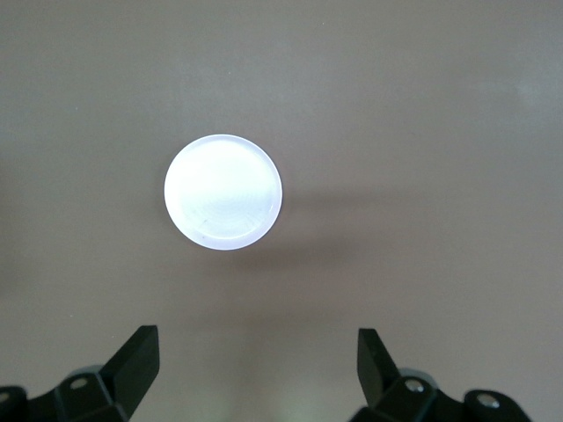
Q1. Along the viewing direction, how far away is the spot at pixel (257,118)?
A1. Depth: 21 inches.

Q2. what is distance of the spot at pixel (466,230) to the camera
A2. About 23 inches.

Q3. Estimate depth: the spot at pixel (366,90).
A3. Roughly 21 inches from the viewpoint.

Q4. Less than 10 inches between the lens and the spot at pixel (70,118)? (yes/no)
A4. no

